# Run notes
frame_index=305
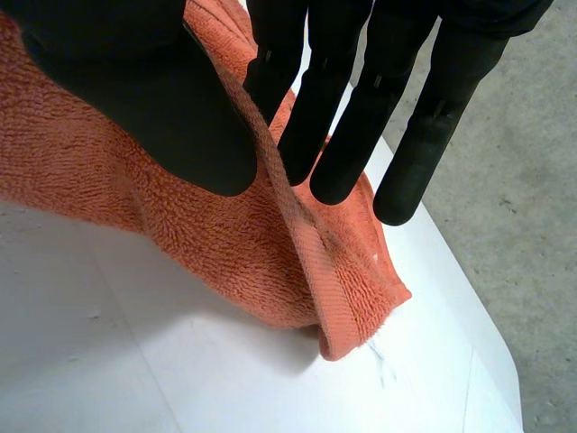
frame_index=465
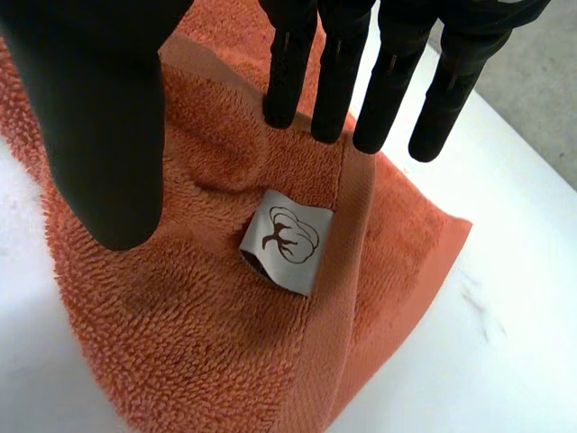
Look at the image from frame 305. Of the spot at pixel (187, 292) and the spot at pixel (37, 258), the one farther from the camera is the spot at pixel (187, 292).
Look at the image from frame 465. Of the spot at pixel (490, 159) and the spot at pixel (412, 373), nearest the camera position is the spot at pixel (412, 373).
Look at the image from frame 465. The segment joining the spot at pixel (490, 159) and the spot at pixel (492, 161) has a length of 4 mm.
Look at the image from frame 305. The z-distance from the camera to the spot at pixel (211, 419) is 146 mm.
